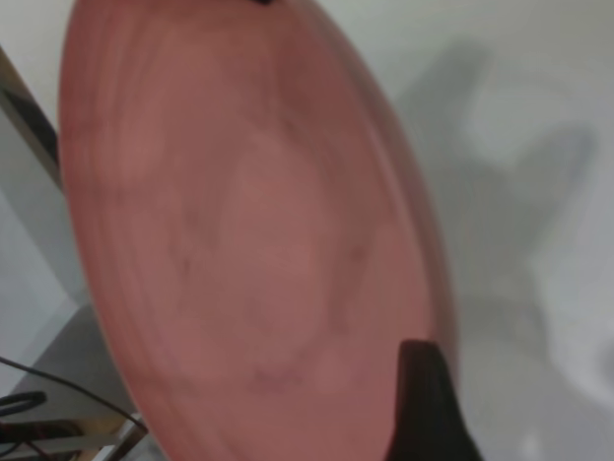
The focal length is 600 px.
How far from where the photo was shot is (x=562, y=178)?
31.6 cm

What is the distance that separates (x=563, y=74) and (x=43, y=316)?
835 millimetres

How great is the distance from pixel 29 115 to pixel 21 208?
25.2 centimetres

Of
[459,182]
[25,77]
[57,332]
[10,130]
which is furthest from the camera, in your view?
[10,130]

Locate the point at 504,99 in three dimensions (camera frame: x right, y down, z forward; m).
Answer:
(0.110, -0.073, 0.339)

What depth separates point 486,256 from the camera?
1.064 feet

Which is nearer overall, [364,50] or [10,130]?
[364,50]

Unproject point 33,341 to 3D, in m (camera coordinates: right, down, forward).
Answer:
(-0.420, 0.170, 0.923)

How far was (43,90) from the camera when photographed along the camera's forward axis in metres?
0.505

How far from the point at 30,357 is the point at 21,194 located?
28.9 centimetres

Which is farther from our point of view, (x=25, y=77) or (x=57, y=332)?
(x=57, y=332)

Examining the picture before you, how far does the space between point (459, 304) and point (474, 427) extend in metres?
0.063

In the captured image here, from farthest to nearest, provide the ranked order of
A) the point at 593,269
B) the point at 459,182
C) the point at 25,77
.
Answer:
the point at 25,77 → the point at 459,182 → the point at 593,269

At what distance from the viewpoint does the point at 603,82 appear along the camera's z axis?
0.317 meters

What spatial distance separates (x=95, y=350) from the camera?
101.2 centimetres

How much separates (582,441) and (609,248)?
0.094m

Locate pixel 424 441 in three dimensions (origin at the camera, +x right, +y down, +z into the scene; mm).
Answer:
(17, 31, 87)

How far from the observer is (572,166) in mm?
315

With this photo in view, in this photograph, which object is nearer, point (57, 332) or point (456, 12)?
point (456, 12)

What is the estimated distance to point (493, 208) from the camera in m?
0.328

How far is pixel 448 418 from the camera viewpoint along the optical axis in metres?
0.094

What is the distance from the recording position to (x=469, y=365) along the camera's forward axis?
1.036 feet

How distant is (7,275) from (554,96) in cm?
90.4
